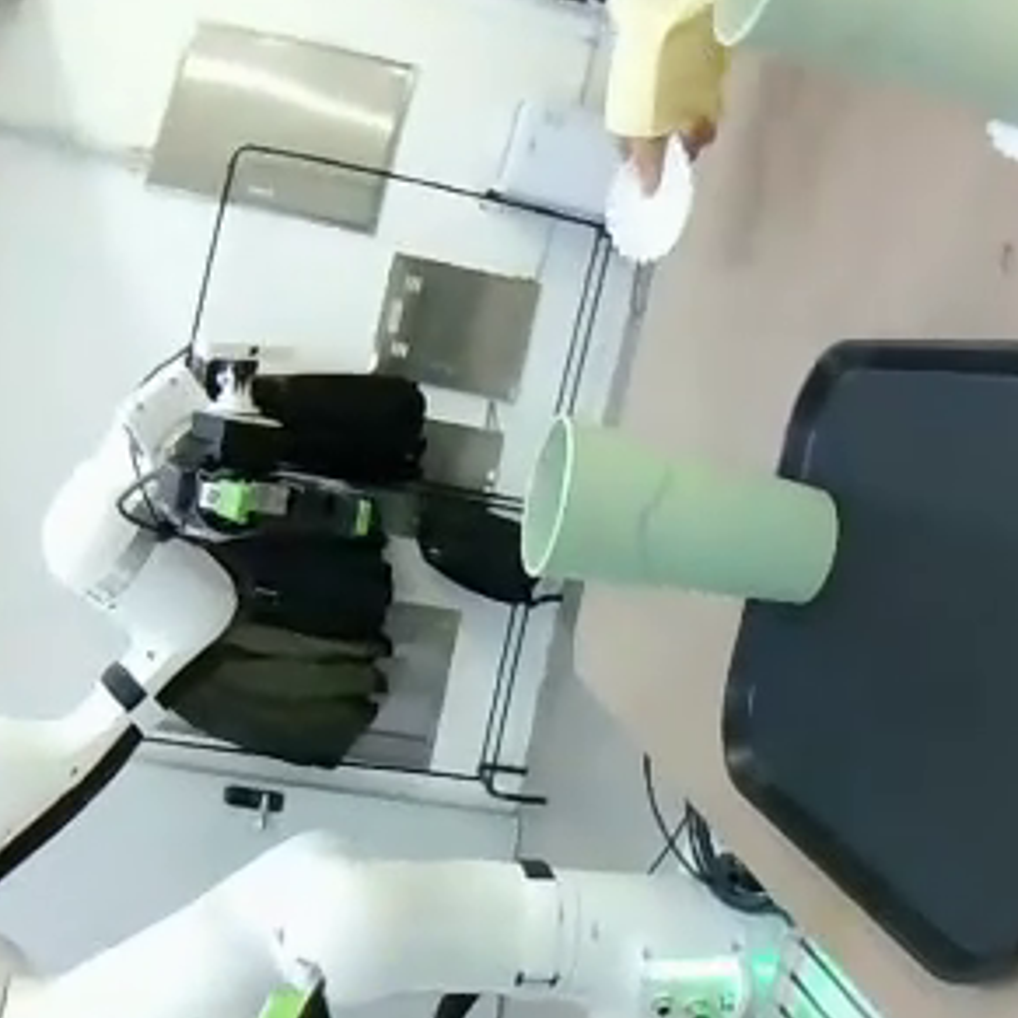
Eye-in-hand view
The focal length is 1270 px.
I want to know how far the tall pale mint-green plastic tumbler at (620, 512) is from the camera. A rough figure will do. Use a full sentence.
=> The range from the camera to the tall pale mint-green plastic tumbler at (620, 512) is 25 in.
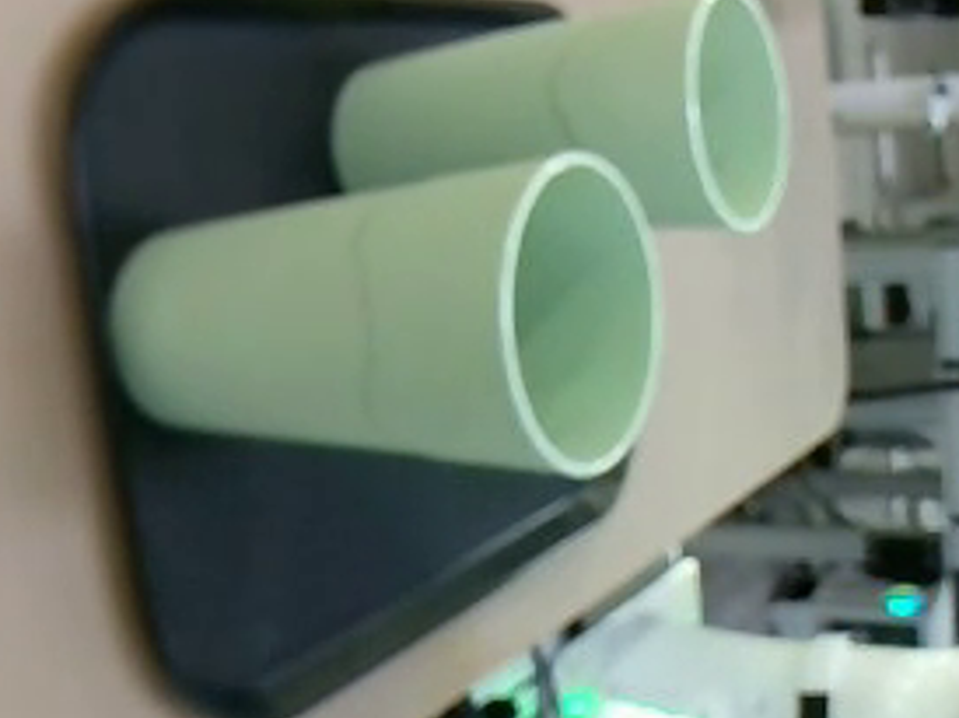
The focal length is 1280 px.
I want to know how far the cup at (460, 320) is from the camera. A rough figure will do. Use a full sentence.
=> The range from the camera to the cup at (460, 320) is 12 in.
